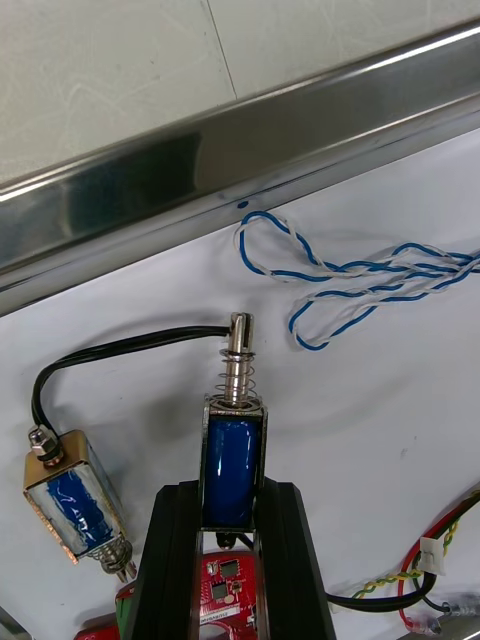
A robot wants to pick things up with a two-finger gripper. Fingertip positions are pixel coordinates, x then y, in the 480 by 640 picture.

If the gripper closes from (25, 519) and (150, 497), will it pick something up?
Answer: Yes

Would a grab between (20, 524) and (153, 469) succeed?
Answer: Yes

